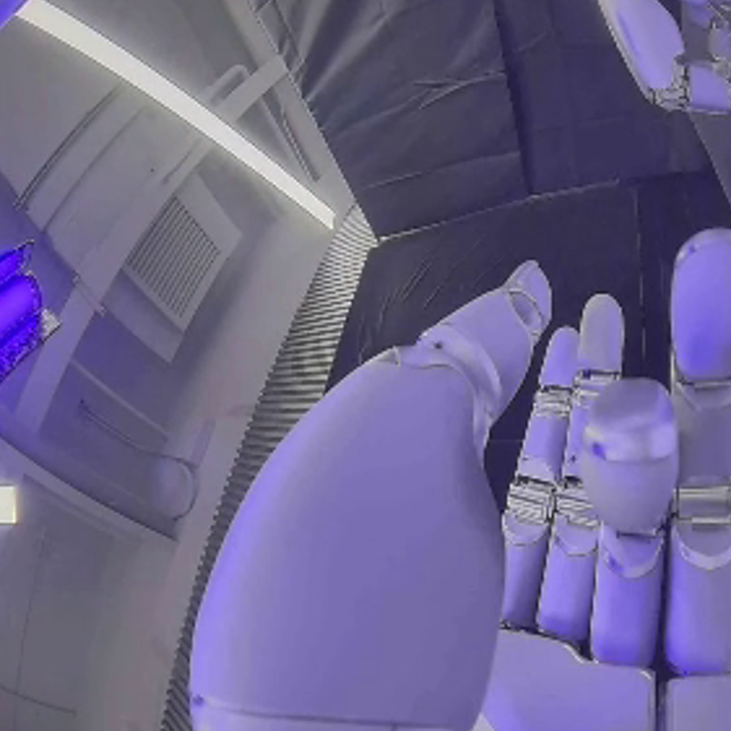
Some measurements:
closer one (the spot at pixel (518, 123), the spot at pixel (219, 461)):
The spot at pixel (518, 123)
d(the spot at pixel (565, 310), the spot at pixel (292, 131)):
2.38 m
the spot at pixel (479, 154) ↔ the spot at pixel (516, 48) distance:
0.36 m
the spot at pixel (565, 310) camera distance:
0.89 m
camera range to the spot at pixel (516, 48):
0.93 m
